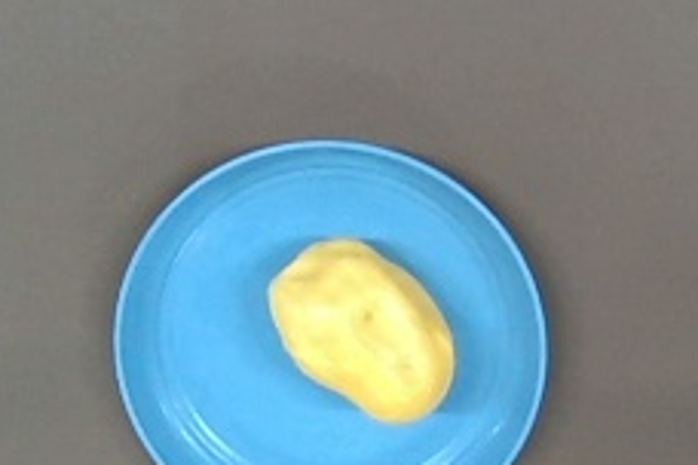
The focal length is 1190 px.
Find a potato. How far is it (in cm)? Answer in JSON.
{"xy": [356, 319], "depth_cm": 50.2}
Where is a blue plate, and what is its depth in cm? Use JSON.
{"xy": [249, 435], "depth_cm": 57.1}
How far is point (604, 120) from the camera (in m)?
0.537
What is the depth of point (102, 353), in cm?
57.2
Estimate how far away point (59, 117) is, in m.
0.545
